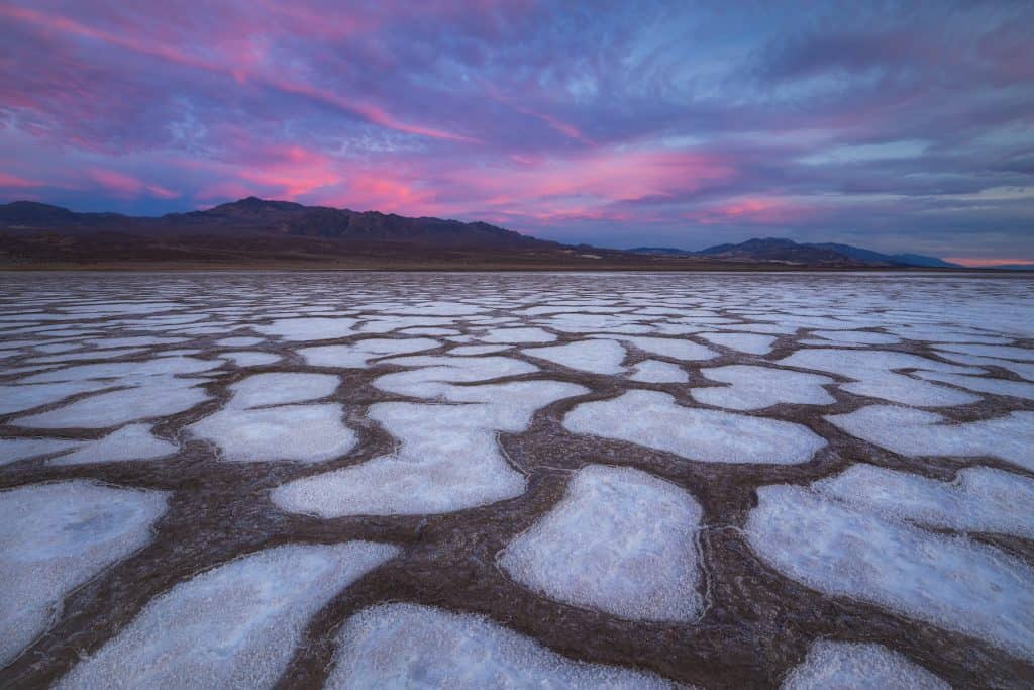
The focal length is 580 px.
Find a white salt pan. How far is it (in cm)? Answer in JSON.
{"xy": [694, 429], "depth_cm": 319.3}
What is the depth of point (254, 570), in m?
2.03
